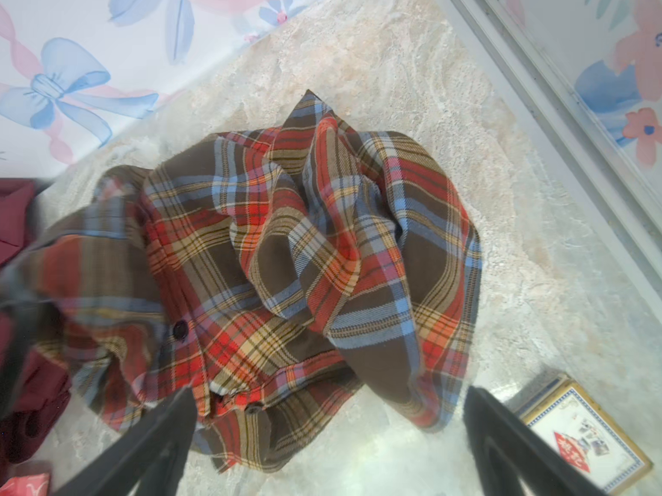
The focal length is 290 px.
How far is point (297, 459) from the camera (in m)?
0.257
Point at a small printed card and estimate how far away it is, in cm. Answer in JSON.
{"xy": [563, 416], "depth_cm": 19.5}
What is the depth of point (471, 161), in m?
0.264
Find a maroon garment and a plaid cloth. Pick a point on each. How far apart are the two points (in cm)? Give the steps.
Maroon garment: at (42, 406), depth ≈ 33.4 cm
Plaid cloth: at (267, 272), depth ≈ 21.1 cm
Difference across the image ≈ 33.0 cm
Depth difference = 33.4 - 21.1 = 12.3 cm
Straight-line distance = sqrt(difference across the image^2 + depth difference^2) = sqrt(33.0^2 + 12.3^2) = 35.2 cm
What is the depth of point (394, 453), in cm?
23.7
